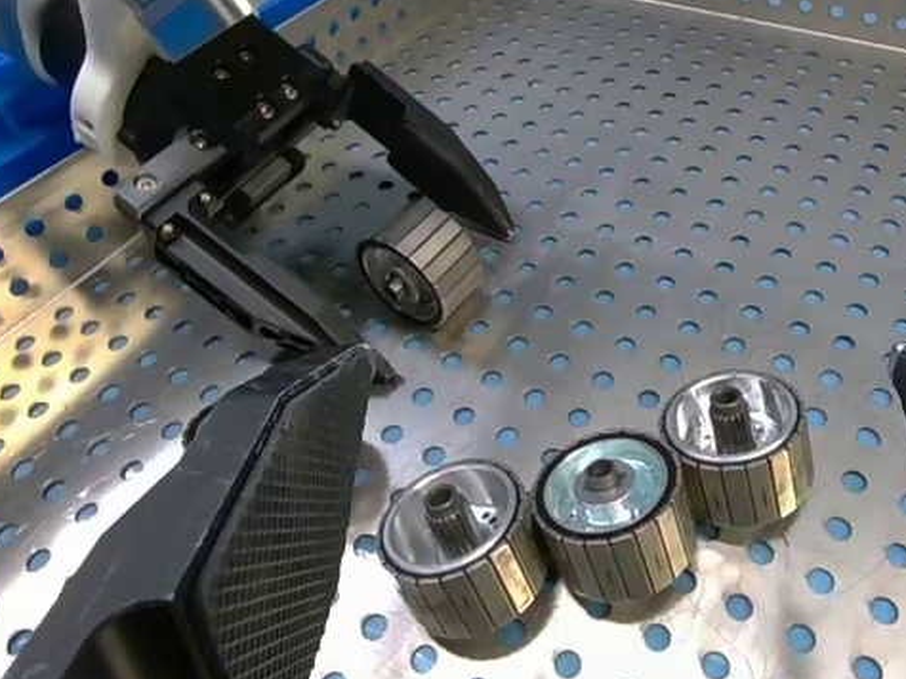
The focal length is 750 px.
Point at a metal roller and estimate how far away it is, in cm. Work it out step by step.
Pixel: (615, 521)
Edges: (593, 435), (634, 600)
Span in the image = √((634 - 593)² + (600 - 435)²) = 170 px
True span ≈ 3.9 cm
Depth = focal length · true span / span in the image = 750 · 3.9 / 170 = 17.2 cm
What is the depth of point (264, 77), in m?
0.225
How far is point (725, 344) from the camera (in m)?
0.233
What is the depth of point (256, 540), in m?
0.066
